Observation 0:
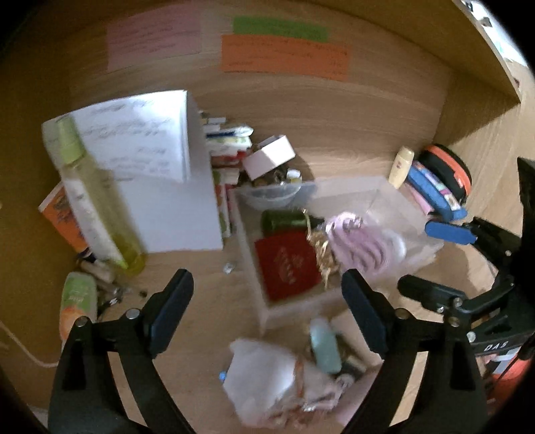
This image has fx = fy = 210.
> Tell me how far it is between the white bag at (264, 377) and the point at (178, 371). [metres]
0.10
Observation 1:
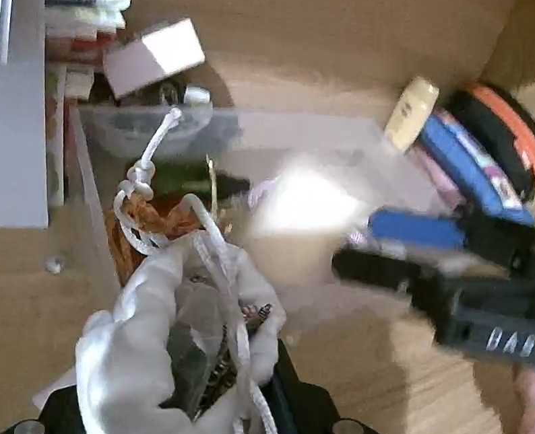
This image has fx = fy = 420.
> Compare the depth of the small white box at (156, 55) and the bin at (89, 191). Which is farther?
small white box
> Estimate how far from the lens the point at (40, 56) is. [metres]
0.17
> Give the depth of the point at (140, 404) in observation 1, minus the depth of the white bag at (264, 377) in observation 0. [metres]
-0.05
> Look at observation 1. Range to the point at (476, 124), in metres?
0.46
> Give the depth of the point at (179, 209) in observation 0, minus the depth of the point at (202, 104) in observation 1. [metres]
-0.09
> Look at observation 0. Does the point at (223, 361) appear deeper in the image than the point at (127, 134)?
yes
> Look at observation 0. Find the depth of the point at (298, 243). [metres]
0.25
